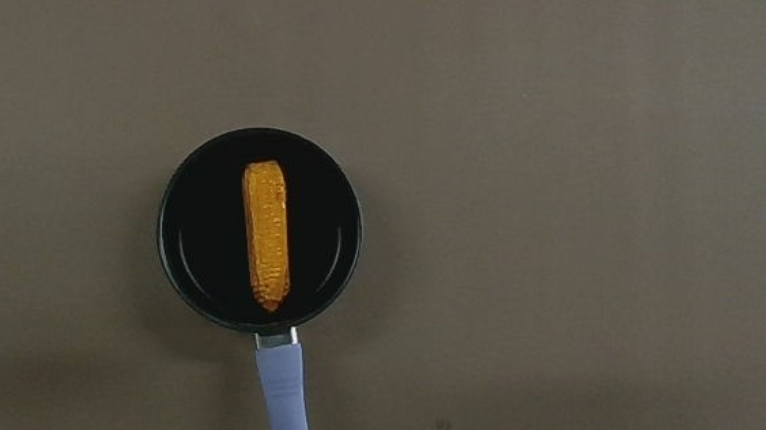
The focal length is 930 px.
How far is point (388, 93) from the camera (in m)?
0.89
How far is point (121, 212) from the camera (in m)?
0.88
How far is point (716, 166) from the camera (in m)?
0.89
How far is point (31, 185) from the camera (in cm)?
88.0
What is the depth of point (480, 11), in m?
0.90
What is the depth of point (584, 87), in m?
0.90
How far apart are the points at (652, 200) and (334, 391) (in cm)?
35.1
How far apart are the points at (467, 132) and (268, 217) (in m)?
0.21
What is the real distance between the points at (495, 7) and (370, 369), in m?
0.36
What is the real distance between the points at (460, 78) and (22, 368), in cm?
49.1
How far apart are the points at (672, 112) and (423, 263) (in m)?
0.28
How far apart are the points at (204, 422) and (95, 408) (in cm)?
10.0
